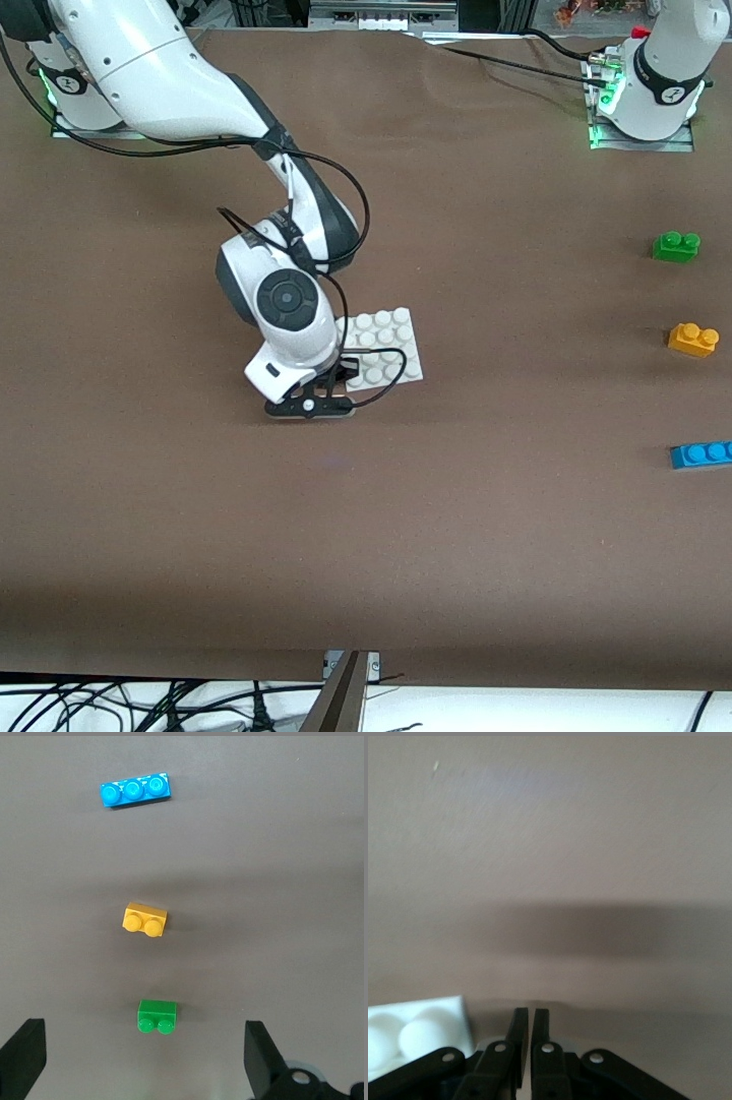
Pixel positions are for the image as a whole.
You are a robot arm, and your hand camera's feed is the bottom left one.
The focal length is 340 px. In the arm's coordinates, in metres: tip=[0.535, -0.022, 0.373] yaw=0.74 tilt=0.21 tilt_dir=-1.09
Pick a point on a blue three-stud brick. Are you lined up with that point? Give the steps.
Blue three-stud brick: pixel (135, 791)
Where the gripper would land: (174, 871)
Gap right in the picture ≈ -0.048 m
Gap up in the picture ≈ 0.120 m
Picture right, in the arm's axes = (cos(yaw), sin(yaw)) = (cos(0.74), sin(0.74)) = (0.738, 0.674)
Picture up, in the arm's axes = (-sin(yaw), cos(yaw)) = (-0.674, 0.738)
Move = gap right × picture right + gap up × picture up = -0.048 × (0.738, 0.674) + 0.120 × (-0.674, 0.738) = (-0.116, 0.056) m
Goal = tip + move = (0.535, -0.022) + (-0.116, 0.056) = (0.419, 0.034) m
Distance to move = √((-0.116)² + 0.056²) = 0.129 m
Lined up (within 0.02 m)? 0.129 ≥ 0.02, so no
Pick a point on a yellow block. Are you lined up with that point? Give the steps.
Yellow block: pixel (145, 920)
Where the gripper would land: (174, 871)
Gap right in the picture ≈ -0.042 m
Gap up in the picture ≈ -0.066 m
Picture right, in the arm's axes = (cos(yaw), sin(yaw)) = (cos(0.74), sin(0.74)) = (0.738, 0.674)
Picture up, in the arm's axes = (-sin(yaw), cos(yaw)) = (-0.674, 0.738)
Move = gap right × picture right + gap up × picture up = -0.042 × (0.738, 0.674) + (-0.066) × (-0.674, 0.738) = (0.013, -0.077) m
Goal = tip + move = (0.535, -0.022) + (0.013, -0.077) = (0.548, -0.099) m
Distance to move = √(0.013² + (-0.077)²) = 0.078 m
Lined up (within 0.02 m)? 0.078 ≥ 0.02, so no
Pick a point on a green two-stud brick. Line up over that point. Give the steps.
Green two-stud brick: pixel (157, 1015)
Where the gripper would land: (174, 871)
Gap right in the picture ≈ -0.030 m
Gap up in the picture ≈ -0.234 m
Picture right, in the arm's axes = (cos(yaw), sin(yaw)) = (cos(0.74), sin(0.74)) = (0.738, 0.674)
Picture up, in the arm's axes = (-sin(yaw), cos(yaw)) = (-0.674, 0.738)
Move = gap right × picture right + gap up × picture up = -0.030 × (0.738, 0.674) + (-0.234) × (-0.674, 0.738) = (0.136, -0.193) m
Goal = tip + move = (0.535, -0.022) + (0.136, -0.193) = (0.671, -0.215) m
Distance to move = √(0.136² + (-0.193)²) = 0.236 m
Already lined up (within 0.02 m)? 0.236 ≥ 0.02, so no
